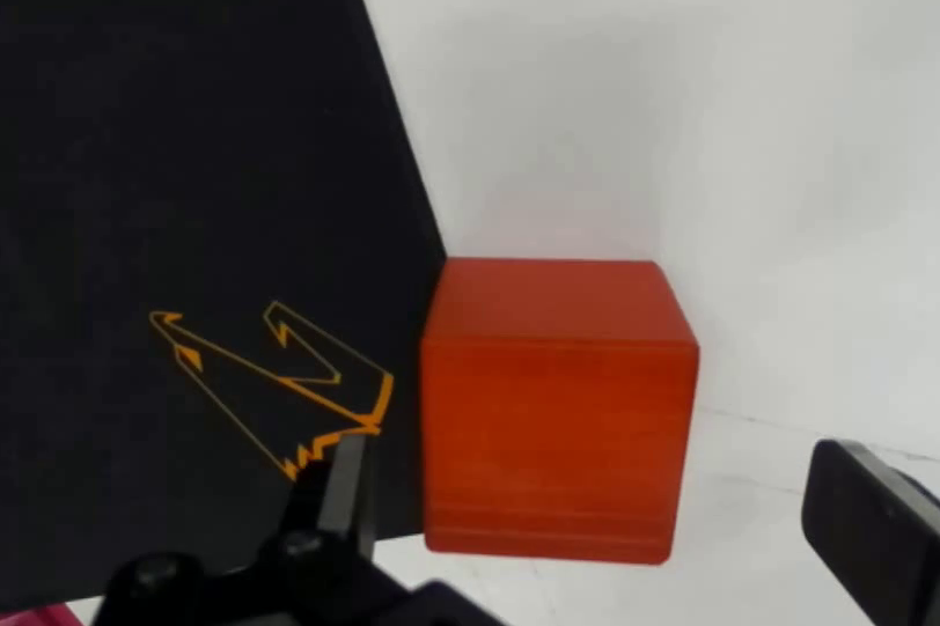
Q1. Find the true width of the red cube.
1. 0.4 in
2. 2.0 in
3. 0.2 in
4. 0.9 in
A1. 2

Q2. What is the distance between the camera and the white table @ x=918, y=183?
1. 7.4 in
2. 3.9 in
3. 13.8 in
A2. 1

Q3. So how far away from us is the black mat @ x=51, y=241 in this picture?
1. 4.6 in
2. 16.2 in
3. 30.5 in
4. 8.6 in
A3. 4

